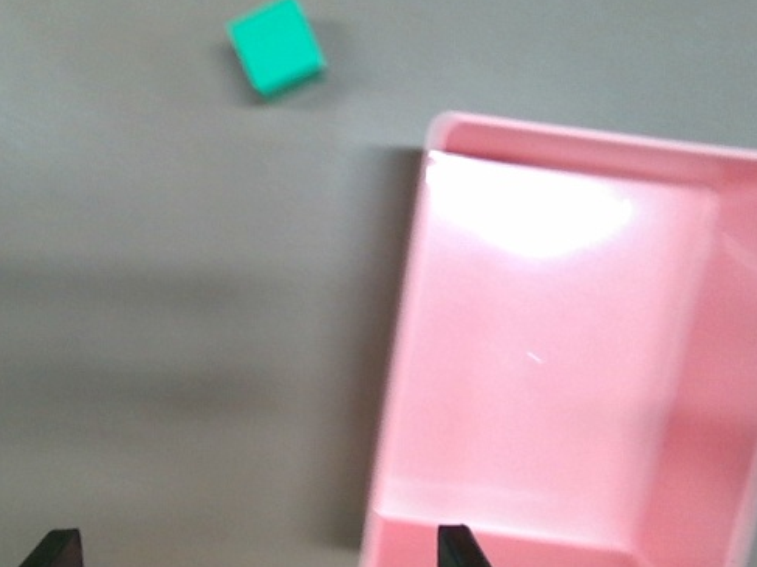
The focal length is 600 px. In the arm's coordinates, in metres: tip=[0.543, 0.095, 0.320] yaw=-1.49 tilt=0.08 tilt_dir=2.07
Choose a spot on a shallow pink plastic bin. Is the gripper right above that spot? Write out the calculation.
Shallow pink plastic bin: pixel (588, 390)
Spot straight below the gripper: (313, 330)
Error right in the picture ~ 0.219 m
Error up in the picture ~ -0.050 m
Picture right, in the arm's axes = (cos(yaw), sin(yaw)) = (cos(-1.49), sin(-1.49)) = (0.081, -0.997)
Picture up, in the arm's axes = (-sin(yaw), cos(yaw)) = (0.997, 0.081)
Move = error right * picture right + error up * picture up = 0.219 * (0.081, -0.997) + (-0.050) * (0.997, 0.081) = (-0.032, -0.222) m
New position = tip + move = (0.543, 0.095) + (-0.032, -0.222) = (0.511, -0.127) m
Length of the move = sqrt((-0.032)**2 + (-0.222)**2) = 0.224 m
Lined up (within 0.02 m)? 0.224 >= 0.02, so no
